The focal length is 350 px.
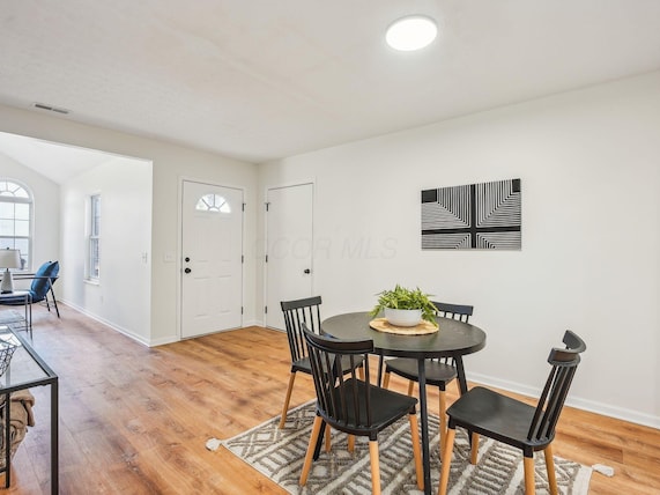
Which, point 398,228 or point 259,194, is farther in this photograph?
point 259,194

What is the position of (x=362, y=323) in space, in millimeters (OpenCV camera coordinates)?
(203, 477, 2209)

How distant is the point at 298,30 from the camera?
1975 millimetres

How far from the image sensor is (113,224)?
16.3ft

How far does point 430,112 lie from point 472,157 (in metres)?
0.55

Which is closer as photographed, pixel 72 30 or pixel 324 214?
pixel 72 30

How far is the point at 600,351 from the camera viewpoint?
8.62ft

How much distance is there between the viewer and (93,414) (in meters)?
2.46

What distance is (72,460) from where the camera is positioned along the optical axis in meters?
1.93

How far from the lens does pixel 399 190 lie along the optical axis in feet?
12.0

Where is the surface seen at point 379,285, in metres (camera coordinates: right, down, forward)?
(0.54, 0.41, 3.80)

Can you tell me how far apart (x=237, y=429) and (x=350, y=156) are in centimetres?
301

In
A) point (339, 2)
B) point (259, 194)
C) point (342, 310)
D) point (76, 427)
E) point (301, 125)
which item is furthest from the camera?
point (259, 194)

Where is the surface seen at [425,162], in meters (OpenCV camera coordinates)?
(0.95, -0.84, 3.48)

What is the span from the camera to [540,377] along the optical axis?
287 centimetres

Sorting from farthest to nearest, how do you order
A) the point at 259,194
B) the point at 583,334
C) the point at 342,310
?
1. the point at 259,194
2. the point at 342,310
3. the point at 583,334

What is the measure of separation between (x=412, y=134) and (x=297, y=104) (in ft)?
4.12

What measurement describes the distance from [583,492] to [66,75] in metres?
4.03

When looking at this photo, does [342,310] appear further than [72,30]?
Yes

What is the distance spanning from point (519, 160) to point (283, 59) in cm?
206

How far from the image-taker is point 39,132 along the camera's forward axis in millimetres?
3173

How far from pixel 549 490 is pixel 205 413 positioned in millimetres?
2101

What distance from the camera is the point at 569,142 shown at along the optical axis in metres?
2.73
